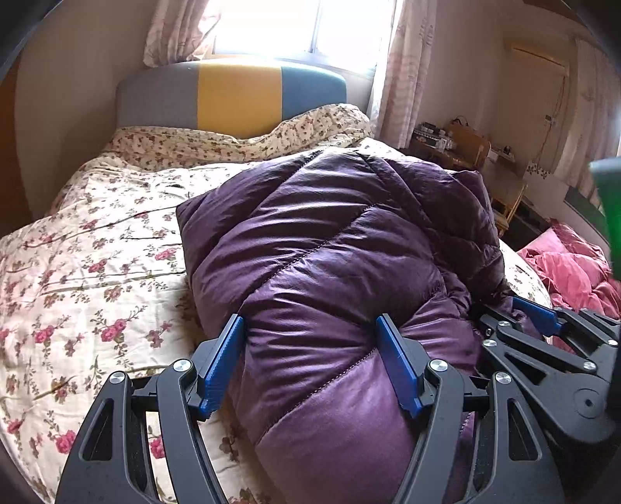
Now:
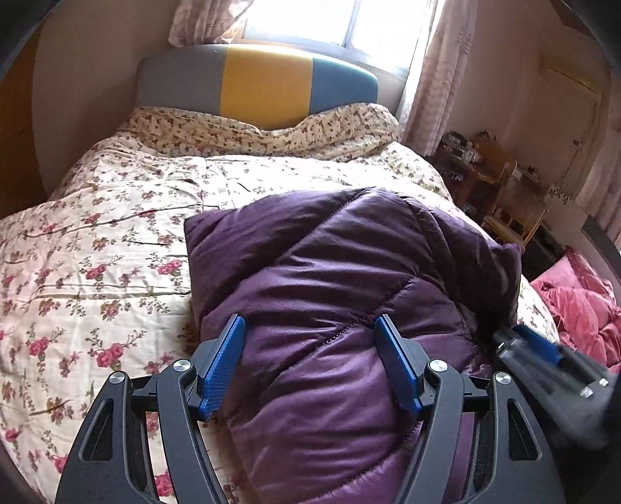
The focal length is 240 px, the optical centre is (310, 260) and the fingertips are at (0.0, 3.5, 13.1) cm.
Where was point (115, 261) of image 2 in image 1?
[115, 255]
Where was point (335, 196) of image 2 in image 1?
[295, 160]
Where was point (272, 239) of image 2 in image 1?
[245, 201]
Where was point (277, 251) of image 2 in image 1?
[251, 207]
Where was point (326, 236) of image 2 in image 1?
[288, 188]
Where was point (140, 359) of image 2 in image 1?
[142, 329]
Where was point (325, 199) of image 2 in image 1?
[286, 164]
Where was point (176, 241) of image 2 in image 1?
[169, 234]
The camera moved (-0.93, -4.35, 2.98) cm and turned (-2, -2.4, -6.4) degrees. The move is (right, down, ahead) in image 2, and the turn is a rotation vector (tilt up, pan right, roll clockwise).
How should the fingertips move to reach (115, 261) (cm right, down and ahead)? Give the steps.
Same point in image 1: (115, 255)
Lens distortion: too large to triangulate
Depth by eye: about 21.3 cm
Right of the camera: about -23.0 cm
Down from the camera: about 0.1 cm
Offset = (right, down, depth) - fingertips = (-23.0, 0.1, 21.3) - (0.0, 3.5, 13.1) = (-23.0, -3.4, 8.2) cm
Between the fingers? no
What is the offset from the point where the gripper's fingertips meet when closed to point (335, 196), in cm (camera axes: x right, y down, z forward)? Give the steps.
Same point in image 1: (295, 160)
Lens distortion: too large to triangulate
Depth by eye: about 15.0 cm
Right of the camera = (x - centre x) * depth / focal length = (335 - 310) * 15.0 / 240 = 1.6 cm
Down from the camera = (y - centre y) * depth / focal length = (196 - 260) * 15.0 / 240 = -4.0 cm
Offset = (right, down, depth) - fingertips = (1.6, -4.0, 15.0) - (0.0, 3.5, 13.1) = (1.6, -7.5, 1.9) cm
Between the fingers? no
